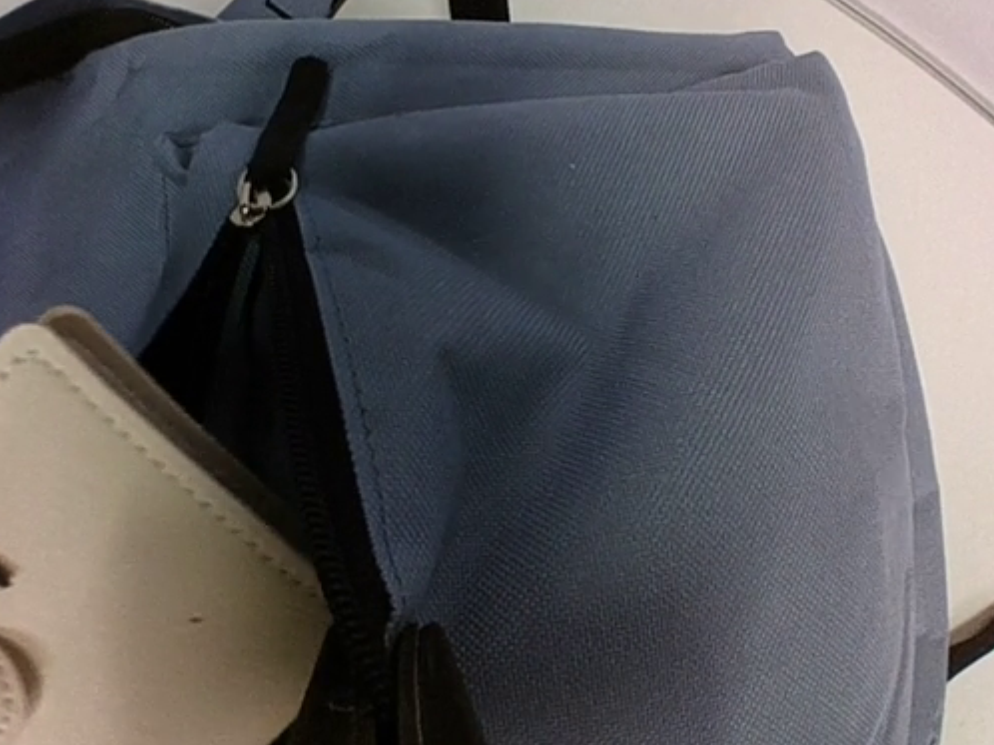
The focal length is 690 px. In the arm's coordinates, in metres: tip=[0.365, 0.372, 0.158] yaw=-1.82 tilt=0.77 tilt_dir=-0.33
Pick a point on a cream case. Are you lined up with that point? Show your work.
Cream case: at (88, 544)
Going straight down, the gripper lands at: (382, 569)
Error right in the picture ~ -0.049 m
Error up in the picture ~ 0.013 m
Picture right, in the arm's axes = (cos(yaw), sin(yaw)) = (cos(-1.82), sin(-1.82)) = (-0.247, -0.969)
Picture up, in the arm's axes = (-sin(yaw), cos(yaw)) = (0.969, -0.247)
Move = error right * picture right + error up * picture up = -0.049 * (-0.247, -0.969) + 0.013 * (0.969, -0.247) = (0.025, 0.044) m
Target = tip + move = (0.365, 0.372) + (0.025, 0.044) = (0.390, 0.416) m
Distance to move = sqrt(0.025**2 + 0.044**2) = 0.051 m
Lined up (within 0.02 m)? 0.051 >= 0.02, so no
